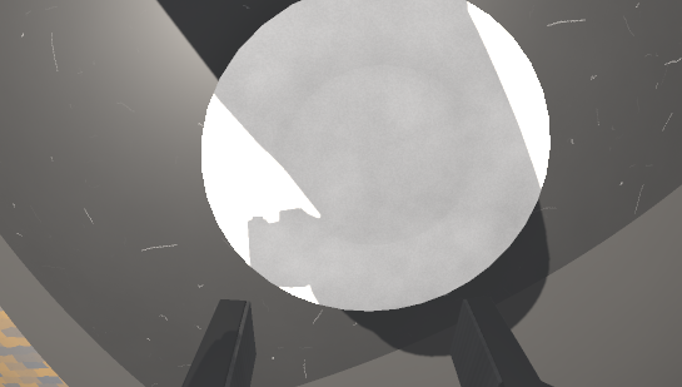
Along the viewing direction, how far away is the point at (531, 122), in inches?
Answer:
6.3 in
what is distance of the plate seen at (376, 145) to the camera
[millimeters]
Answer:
170 mm
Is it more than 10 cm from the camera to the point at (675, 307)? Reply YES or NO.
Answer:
YES
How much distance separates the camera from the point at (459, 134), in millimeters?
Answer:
170 mm
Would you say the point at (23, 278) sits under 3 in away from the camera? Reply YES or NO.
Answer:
NO
